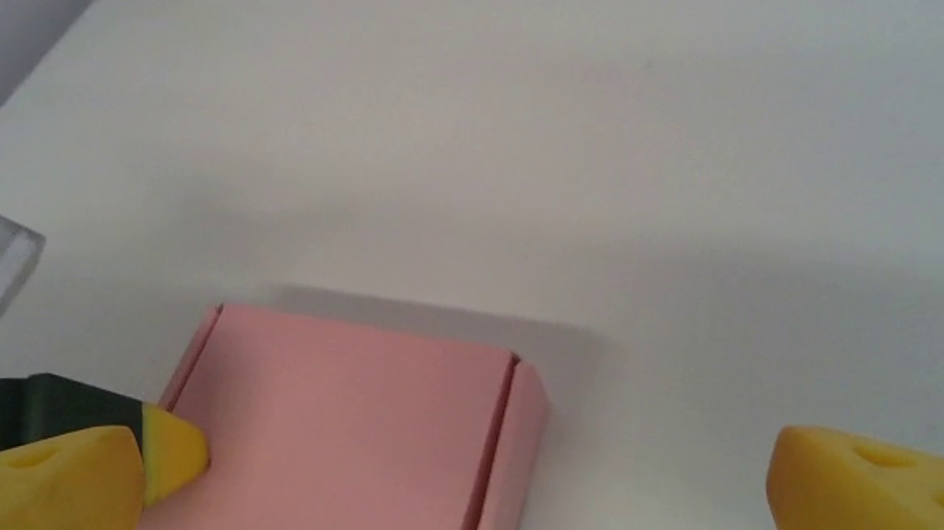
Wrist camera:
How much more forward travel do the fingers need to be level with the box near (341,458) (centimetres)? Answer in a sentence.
Moving straight along its axis, the tool tip reaches the level of the box near (341,458) after 9.7 centimetres.
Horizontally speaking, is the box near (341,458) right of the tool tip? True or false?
False
